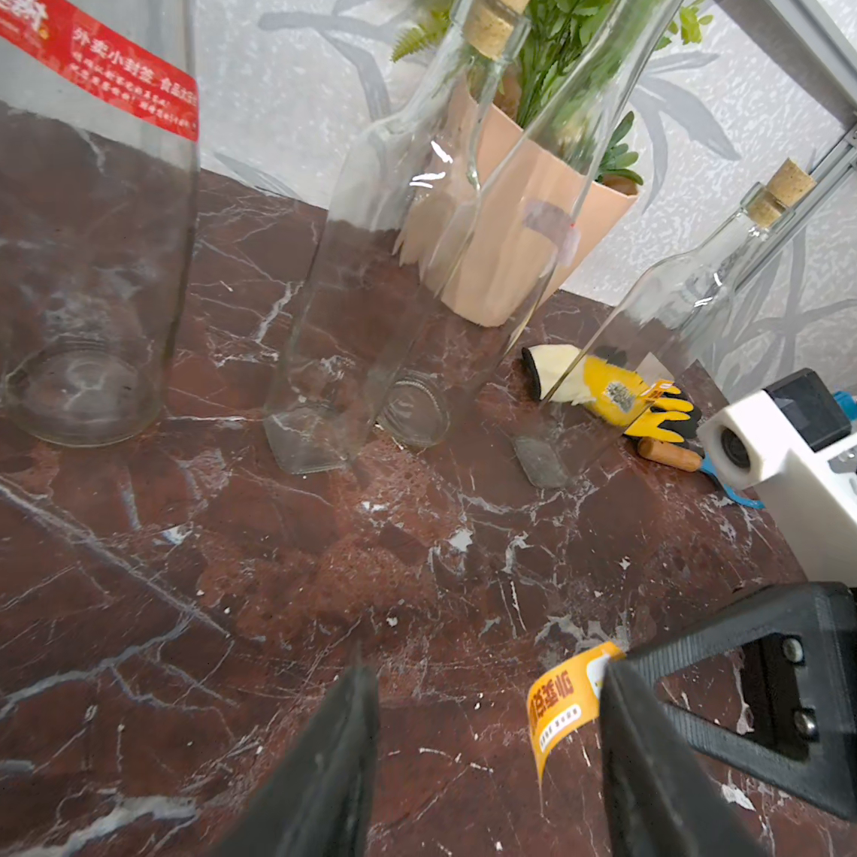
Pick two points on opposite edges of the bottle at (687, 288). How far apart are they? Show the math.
Actual span ~ 28.2 cm
Endpoints: (514, 448), (809, 177)
Apparent span = sqrt((809 - 514)**2 + (448 - 177)**2) = 401 px
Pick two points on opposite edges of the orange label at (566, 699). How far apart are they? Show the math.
Actual span ~ 4.3 cm
Endpoints: (531, 739), (615, 645)
Apparent span = sqrt((615 - 531)**2 + (739 - 645)**2) = 126 px
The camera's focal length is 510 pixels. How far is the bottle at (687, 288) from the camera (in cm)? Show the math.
Distance = focal length * actual span / apparent span = 510 * 28.2 / 401 = 35.9 cm
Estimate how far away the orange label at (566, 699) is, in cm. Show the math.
Distance = focal length * actual span / apparent span = 510 * 4.3 / 126 = 17.4 cm
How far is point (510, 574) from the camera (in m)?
0.36
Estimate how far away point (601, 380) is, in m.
0.38
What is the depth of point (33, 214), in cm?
18.4
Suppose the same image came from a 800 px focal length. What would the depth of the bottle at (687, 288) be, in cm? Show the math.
Distance = focal length * actual span / apparent span = 800 * 28.2 / 401 = 56.3 cm
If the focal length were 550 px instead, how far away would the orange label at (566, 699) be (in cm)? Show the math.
Distance = focal length * actual span / apparent span = 550 * 4.3 / 126 = 18.8 cm
